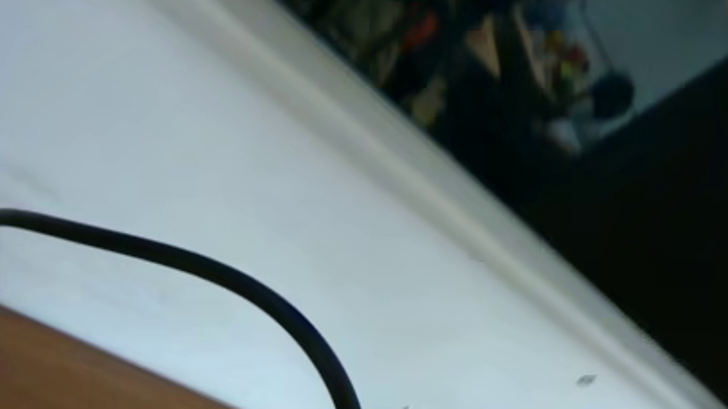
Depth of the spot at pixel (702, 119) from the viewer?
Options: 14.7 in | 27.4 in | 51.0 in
51.0 in
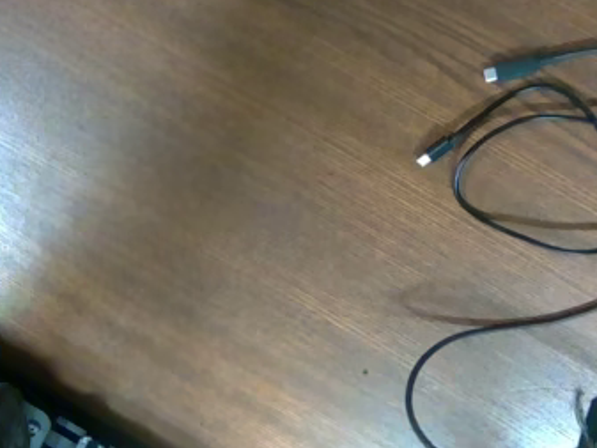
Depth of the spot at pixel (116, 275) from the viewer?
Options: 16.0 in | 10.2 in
16.0 in
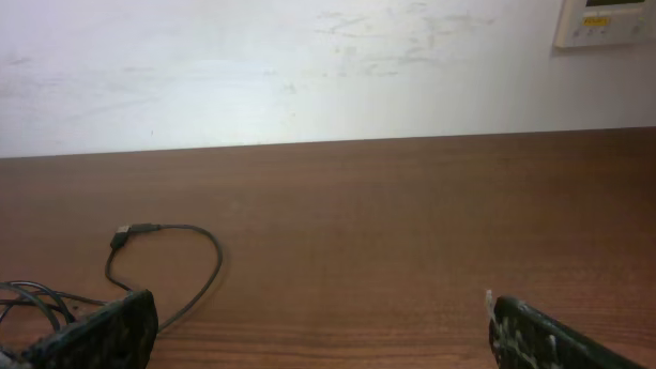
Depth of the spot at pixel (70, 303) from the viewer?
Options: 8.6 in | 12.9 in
12.9 in
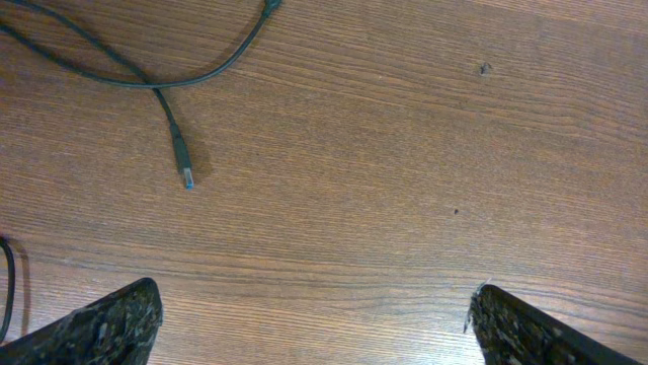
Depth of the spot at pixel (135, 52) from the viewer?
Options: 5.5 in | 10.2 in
10.2 in
